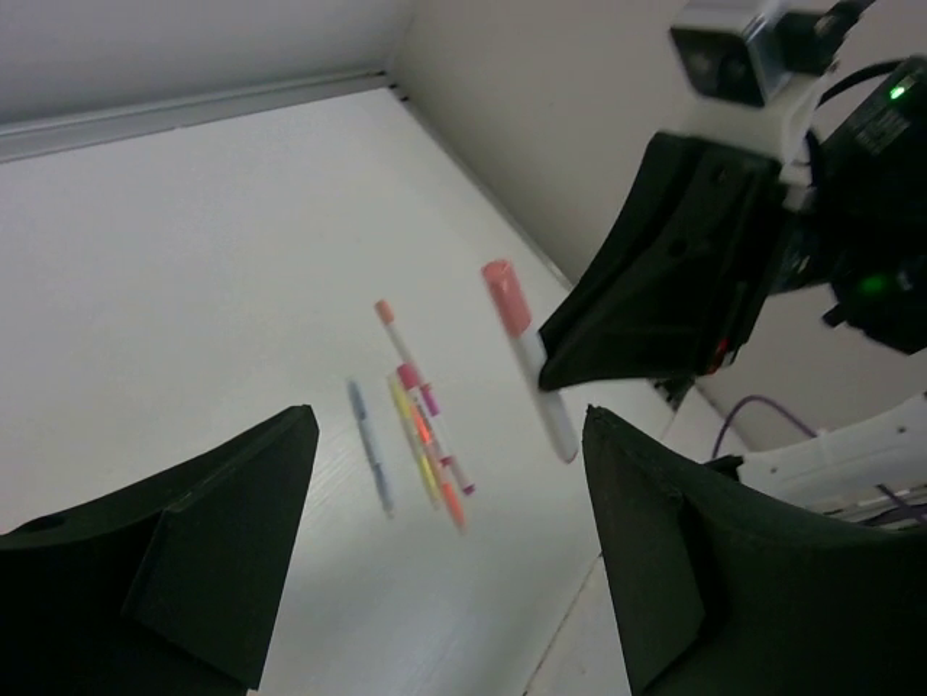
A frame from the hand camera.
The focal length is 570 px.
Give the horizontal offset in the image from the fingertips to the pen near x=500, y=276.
0.019 m to the right
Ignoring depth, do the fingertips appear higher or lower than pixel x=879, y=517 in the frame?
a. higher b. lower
a
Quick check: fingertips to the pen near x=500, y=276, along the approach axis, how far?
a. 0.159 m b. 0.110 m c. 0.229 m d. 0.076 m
d
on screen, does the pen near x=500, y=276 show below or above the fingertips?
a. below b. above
b
